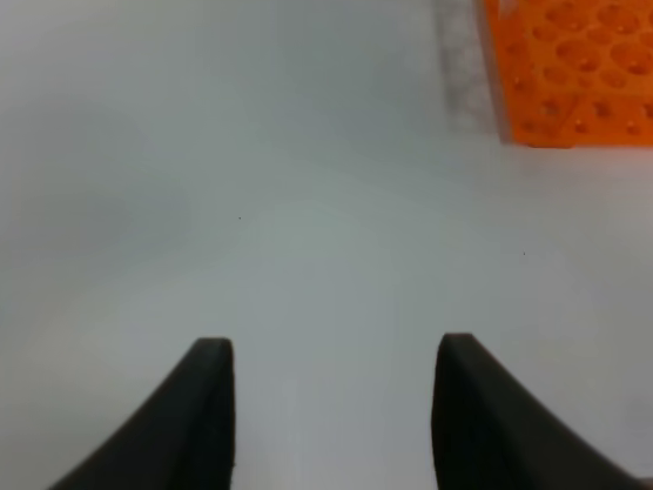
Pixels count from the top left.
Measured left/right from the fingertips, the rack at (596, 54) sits 18.4cm to the right.
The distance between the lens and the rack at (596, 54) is 47.9cm.
